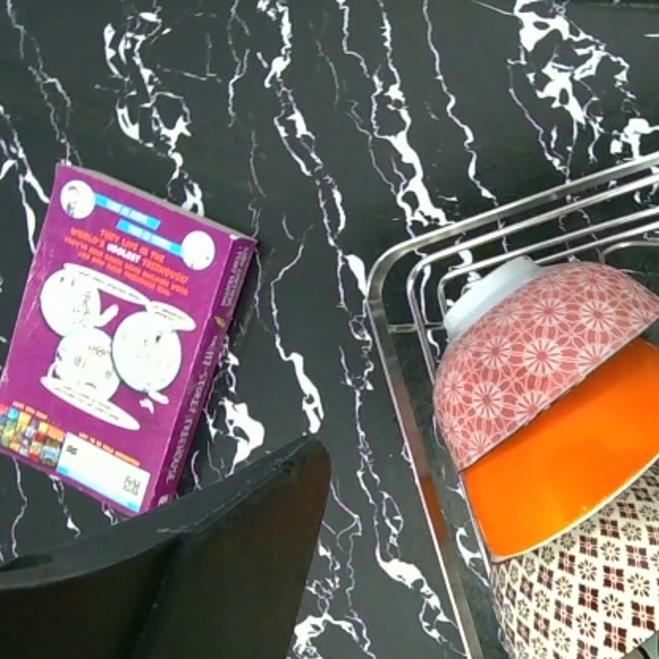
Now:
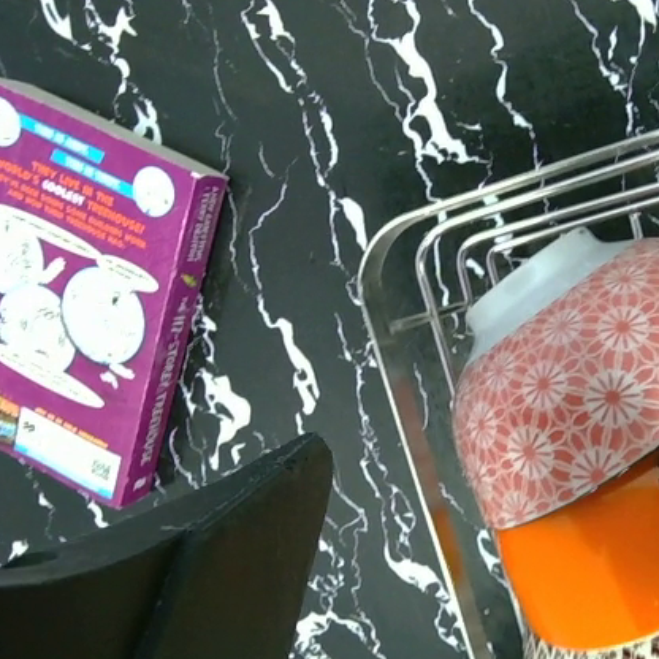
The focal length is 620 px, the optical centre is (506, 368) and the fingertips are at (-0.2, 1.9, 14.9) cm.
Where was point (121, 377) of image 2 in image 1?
[157, 403]
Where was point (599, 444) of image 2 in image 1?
[533, 388]
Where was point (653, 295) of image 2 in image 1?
[569, 291]
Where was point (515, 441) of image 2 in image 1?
[477, 393]
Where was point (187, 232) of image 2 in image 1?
[223, 281]
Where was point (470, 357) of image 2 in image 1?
[446, 349]
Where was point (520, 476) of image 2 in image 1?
[480, 418]
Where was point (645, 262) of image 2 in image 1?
[566, 272]
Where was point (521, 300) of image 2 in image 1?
[482, 303]
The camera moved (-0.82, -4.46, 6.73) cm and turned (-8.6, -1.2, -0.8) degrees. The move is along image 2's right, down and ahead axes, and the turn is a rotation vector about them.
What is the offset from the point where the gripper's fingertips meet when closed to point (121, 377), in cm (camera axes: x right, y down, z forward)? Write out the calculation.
Match in image 1: (157, 403)
Lens distortion: small
With the camera's turn undone = (157, 403) rotated by (8.6, 1.2, 0.8) degrees = (173, 305)
Parallax in y = 305 − 377 = -72 px
Pixels from centre = 305 − 368 = -63 px
Depth = (focal length × move down − pixels from centre × move ahead) / parallax = (620 × (-4.46) − (-63) × 6.73) / (-72) = (-2765.2 − (-423.99)) / (-72) = -2341.21 / (-72) = 32.5 cm
Right of the camera ≈ -20.4 cm
Down from the camera ≈ 0.5 cm
From the fingertips = (right, down, depth) − fingertips = (-20.4, 0.5, 32.5) − (-0.2, 1.9, 14.9) = (-20.2, -1.4, 17.6) cm
Between the fingers? no
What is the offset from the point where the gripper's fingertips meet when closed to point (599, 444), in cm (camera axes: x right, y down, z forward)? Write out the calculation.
Match in image 1: (533, 388)
Lens distortion: small
With the camera's turn undone = (533, 388) rotated by (8.6, 1.2, 0.8) degrees = (547, 295)
Parallax in y = 295 − 444 = -149 px
Pixels from centre = 295 − 368 = -73 px
Depth = (focal length × move down − pixels from centre × move ahead) / parallax = (620 × (-4.46) − (-73) × 6.73) / (-149) = (-2765.2 − (-491.29)) / (-149) = -2273.91 / (-149) = 15.3 cm
Right of the camera = (x − centre x) × depth / focal length = (599 − 506) × 15.3 / 620 = 2.3 cm
Down from the camera = (y − centre y) × depth / focal length = (444 − 368) × 15.3 / 620 = 1.9 cm
From the fingertips = (right, down, depth) − fingertips = (2.3, 1.9, 15.3) − (-0.2, 1.9, 14.9) = (2.5, 0.0, 0.4) cm
Between the fingers? maybe
